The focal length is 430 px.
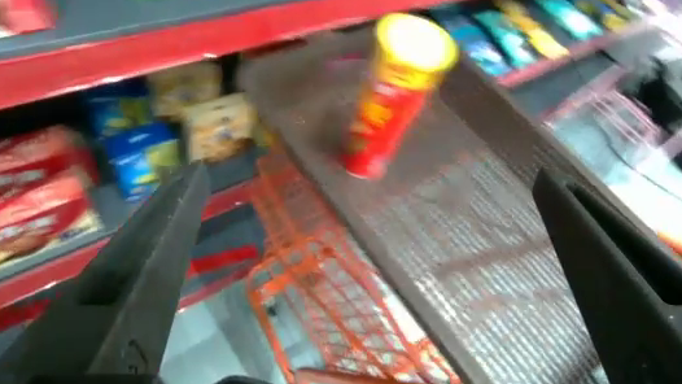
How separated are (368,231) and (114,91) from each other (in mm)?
516

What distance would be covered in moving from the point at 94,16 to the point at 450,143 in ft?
1.619

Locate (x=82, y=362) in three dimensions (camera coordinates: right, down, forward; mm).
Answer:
(-39, 26, 64)

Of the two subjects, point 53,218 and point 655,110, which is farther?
point 655,110

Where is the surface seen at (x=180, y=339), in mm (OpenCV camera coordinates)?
(-411, 378, 1087)

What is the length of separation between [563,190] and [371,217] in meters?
0.452

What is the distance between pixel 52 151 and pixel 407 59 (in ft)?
1.840

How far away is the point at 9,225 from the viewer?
0.589 m

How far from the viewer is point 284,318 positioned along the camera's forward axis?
1.152 m

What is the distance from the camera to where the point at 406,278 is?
47.7 centimetres

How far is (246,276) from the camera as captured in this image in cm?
114.0

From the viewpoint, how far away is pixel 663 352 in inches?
2.89

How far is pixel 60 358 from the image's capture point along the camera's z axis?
0.212 ft

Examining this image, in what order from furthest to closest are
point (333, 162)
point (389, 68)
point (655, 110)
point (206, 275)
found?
point (655, 110) > point (206, 275) > point (333, 162) > point (389, 68)

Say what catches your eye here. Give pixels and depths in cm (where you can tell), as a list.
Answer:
- yellow lid (418, 46): 42.9 cm
- orange cart (319, 308)

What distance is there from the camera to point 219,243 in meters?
1.146

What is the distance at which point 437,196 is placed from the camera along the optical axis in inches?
23.89

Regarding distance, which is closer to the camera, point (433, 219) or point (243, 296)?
point (433, 219)
